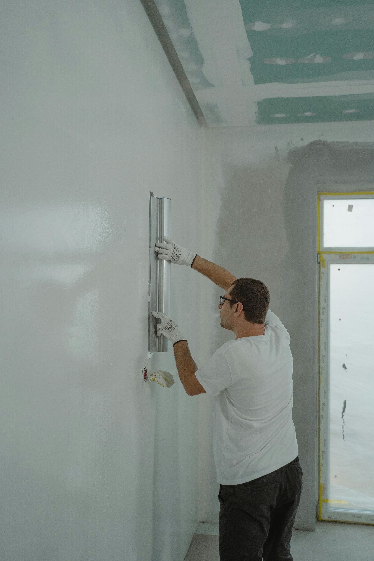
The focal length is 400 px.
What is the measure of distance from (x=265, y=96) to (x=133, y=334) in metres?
1.77

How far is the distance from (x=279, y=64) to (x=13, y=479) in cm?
216

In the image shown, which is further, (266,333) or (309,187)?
(309,187)

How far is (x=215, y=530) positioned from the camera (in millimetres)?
2783

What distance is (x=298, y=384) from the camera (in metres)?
2.84

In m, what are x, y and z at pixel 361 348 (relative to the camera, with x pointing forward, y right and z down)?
(2.98, 1.29, 0.50)

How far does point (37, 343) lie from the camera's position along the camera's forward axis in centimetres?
86

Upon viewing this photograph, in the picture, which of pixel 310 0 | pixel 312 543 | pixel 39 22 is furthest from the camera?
pixel 312 543

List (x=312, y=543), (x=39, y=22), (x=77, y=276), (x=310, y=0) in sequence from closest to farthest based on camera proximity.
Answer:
(x=39, y=22) < (x=77, y=276) < (x=310, y=0) < (x=312, y=543)

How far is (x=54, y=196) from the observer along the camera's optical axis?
36.8 inches

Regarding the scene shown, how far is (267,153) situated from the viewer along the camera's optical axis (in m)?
2.95

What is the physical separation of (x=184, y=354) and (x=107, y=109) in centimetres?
98

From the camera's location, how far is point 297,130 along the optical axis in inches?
115

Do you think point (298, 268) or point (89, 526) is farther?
point (298, 268)

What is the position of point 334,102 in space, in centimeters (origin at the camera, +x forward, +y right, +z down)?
(253, 92, -111)

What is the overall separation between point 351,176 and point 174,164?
1404mm

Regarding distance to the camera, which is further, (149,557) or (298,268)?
(298,268)

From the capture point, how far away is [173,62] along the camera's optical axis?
209 centimetres

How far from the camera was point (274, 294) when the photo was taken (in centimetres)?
288

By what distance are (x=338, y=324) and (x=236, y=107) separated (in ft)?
5.60

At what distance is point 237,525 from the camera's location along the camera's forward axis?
1607mm

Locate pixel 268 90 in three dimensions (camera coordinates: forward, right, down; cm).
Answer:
(239, 48, -112)

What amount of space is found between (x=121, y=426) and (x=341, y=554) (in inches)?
80.4
